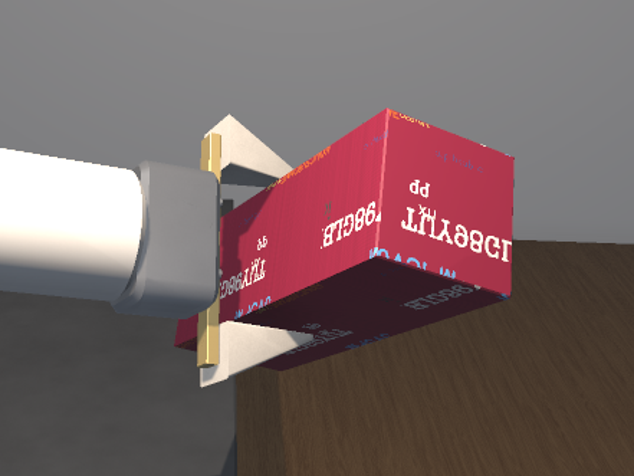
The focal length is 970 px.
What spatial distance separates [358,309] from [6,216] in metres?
0.160

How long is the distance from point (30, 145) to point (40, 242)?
247.0 cm

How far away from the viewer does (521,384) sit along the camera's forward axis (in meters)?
2.100

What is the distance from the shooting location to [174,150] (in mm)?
2741

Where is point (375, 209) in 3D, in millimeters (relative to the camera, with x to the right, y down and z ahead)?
(23, -11, 385)

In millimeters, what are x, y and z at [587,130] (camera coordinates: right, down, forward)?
(755, -301, 2692)

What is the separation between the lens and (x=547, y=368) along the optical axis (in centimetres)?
216.4

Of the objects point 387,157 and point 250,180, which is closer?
point 387,157

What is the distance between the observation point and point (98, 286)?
41.3 cm

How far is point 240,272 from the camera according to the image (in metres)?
0.489

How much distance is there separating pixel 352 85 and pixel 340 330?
2228 mm

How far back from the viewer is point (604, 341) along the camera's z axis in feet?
7.500

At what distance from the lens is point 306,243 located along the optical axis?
432 mm

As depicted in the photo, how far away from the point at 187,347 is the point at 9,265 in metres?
0.169

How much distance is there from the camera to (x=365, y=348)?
222.2 cm

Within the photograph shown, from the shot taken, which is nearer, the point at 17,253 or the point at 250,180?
the point at 17,253

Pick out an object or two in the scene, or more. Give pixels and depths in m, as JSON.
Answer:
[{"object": "box", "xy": [368, 240], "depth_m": 0.384}]
